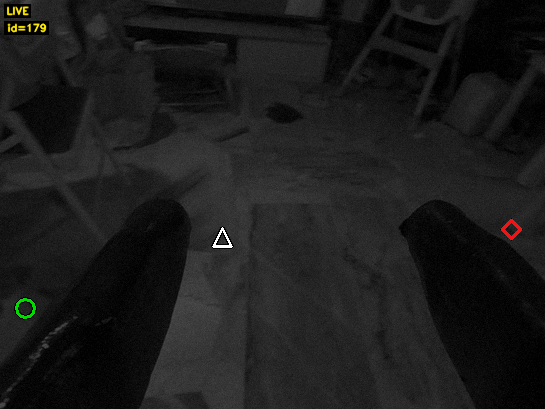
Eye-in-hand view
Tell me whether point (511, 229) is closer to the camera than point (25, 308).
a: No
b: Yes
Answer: a
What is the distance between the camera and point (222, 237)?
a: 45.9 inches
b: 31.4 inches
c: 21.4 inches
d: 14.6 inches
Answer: a
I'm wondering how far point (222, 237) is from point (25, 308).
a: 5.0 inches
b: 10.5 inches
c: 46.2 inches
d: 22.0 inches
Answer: d
